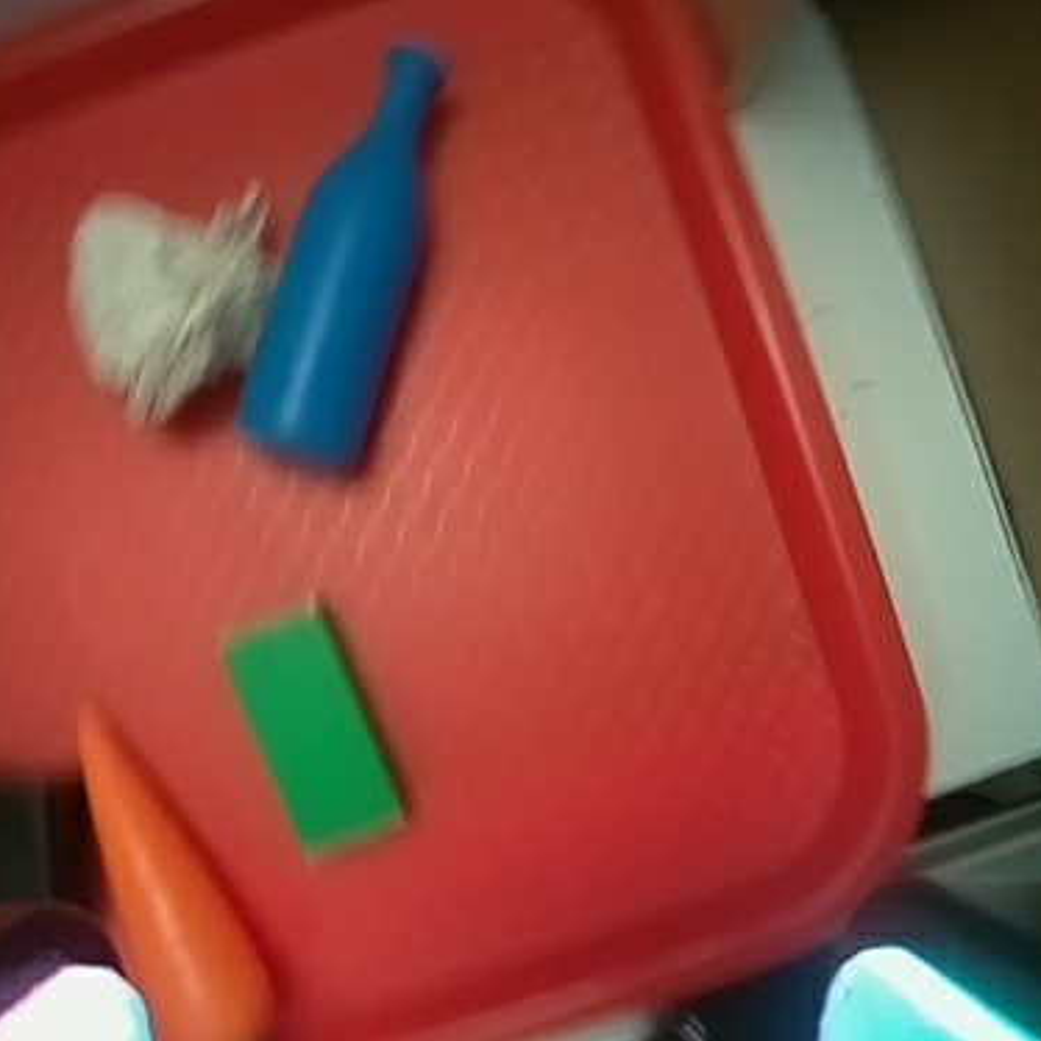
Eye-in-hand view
Prompt: Tell me how wide the blue bottle is. Report lengths in centimeters. Use a full sentence.
Response: Side to side, the width of the blue bottle is about 3.4 cm.

Prompt: Find the depth of the blue bottle. Report lengths in centimeters. Use a full sentence.
Response: Relative to the camera, the blue bottle sits at a depth of 24.1 cm.

